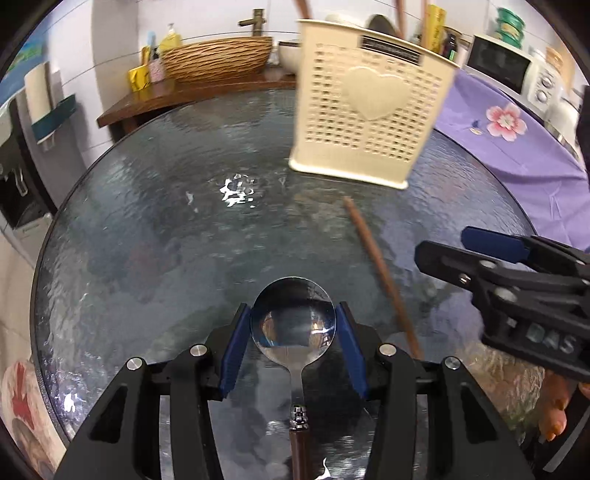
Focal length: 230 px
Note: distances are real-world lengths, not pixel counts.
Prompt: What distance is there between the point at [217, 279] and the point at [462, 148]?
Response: 571 millimetres

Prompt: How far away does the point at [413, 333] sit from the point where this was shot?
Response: 133 millimetres

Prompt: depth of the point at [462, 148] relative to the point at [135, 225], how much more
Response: 216 millimetres

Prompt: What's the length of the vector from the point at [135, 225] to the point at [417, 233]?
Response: 263 millimetres

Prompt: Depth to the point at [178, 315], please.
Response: 129 millimetres

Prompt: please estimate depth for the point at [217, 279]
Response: 148 millimetres

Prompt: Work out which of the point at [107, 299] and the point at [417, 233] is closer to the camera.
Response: The point at [107, 299]

